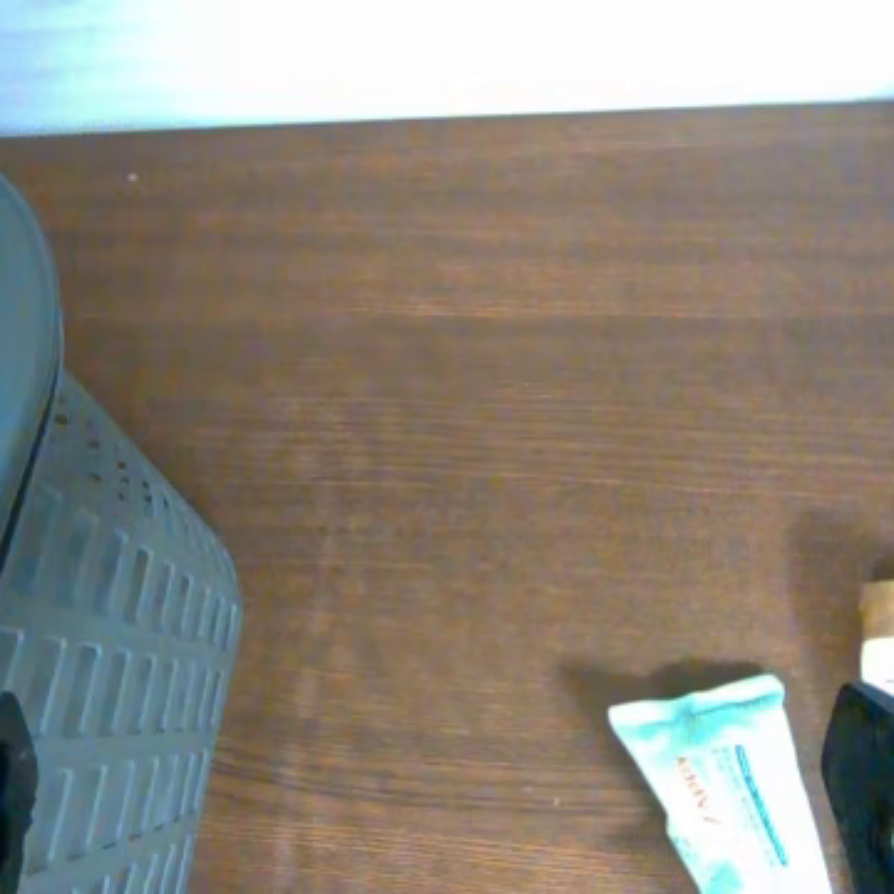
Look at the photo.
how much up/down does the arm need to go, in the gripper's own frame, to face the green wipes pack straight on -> 207 mm down in the tool frame.
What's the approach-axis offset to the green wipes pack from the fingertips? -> Roughly 198 mm.
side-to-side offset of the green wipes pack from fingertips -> 122 mm to the right, roughly.
